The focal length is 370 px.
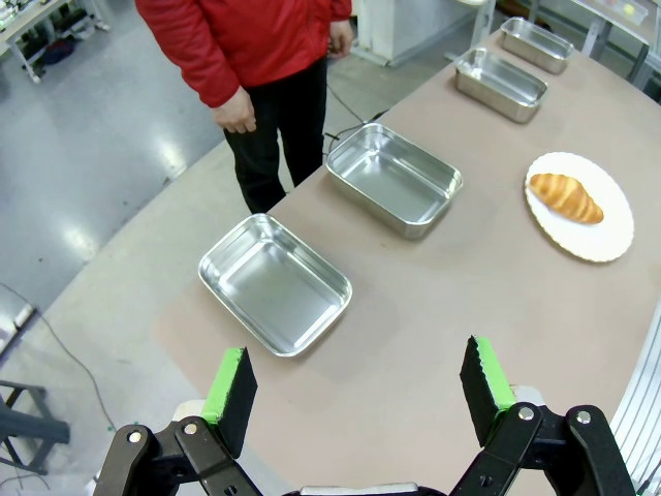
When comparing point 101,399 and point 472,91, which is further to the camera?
point 101,399

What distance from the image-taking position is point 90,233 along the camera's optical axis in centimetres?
169.3

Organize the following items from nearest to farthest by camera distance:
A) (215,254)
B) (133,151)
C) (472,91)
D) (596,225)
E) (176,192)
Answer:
(215,254) < (596,225) < (472,91) < (176,192) < (133,151)

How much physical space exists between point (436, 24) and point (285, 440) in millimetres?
2516

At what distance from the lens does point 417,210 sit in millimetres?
559

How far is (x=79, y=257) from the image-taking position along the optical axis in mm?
1627

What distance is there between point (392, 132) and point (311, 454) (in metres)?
0.47

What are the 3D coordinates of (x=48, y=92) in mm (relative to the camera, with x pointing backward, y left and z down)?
(-2487, 2574, -1464)

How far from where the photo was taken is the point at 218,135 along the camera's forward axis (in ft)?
6.31

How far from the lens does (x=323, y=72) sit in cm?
98.4

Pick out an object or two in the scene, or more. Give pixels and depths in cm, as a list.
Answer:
- croissant (567, 197): 50.6 cm

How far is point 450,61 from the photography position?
2.14m

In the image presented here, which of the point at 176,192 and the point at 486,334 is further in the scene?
the point at 176,192

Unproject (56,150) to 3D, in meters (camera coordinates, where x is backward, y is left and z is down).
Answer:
(-2.050, 1.913, -0.718)

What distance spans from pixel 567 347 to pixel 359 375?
296 mm

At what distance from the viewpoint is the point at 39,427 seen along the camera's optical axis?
1042 millimetres

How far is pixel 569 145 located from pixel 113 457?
801 millimetres

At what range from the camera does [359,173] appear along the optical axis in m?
0.59
